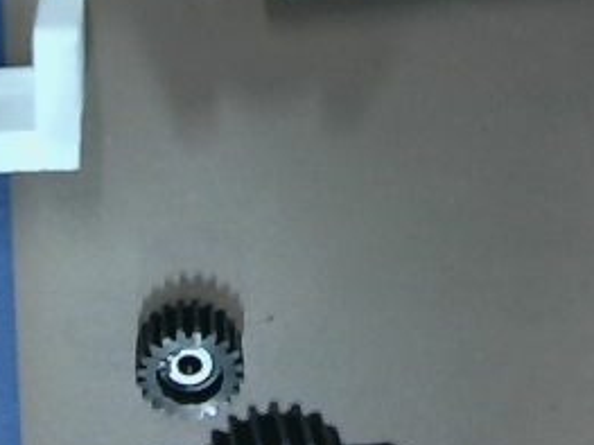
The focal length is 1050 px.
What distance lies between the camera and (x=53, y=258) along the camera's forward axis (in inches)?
8.08

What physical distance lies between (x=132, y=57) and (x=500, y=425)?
114 millimetres

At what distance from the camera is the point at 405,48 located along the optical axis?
0.635 ft

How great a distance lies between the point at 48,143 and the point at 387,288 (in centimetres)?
8.1

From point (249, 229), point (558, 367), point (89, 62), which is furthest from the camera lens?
point (558, 367)

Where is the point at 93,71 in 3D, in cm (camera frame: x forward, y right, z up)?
(18.8, -3.7, 2.8)

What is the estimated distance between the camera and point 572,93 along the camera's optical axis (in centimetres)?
20.2

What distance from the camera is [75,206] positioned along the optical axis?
0.201m

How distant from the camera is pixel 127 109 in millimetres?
192

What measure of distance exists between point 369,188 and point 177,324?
0.151 ft

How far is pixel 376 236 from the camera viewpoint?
21.1cm

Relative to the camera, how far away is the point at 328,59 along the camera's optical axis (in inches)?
7.58

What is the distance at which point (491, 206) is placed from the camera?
8.31 inches

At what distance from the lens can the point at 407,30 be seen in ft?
0.629

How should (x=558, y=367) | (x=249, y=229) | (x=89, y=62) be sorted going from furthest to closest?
(x=558, y=367) > (x=249, y=229) > (x=89, y=62)

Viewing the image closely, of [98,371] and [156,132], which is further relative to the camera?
[98,371]

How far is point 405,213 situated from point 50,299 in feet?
0.238

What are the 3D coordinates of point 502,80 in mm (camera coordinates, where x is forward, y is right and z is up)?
(199, 38, 27)

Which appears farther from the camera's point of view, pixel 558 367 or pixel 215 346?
pixel 558 367

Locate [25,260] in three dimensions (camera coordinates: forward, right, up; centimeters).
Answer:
(20.5, -5.4, -0.8)

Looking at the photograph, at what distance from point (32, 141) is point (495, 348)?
0.110 metres

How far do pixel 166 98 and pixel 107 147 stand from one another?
0.015m

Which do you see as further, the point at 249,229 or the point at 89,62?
the point at 249,229
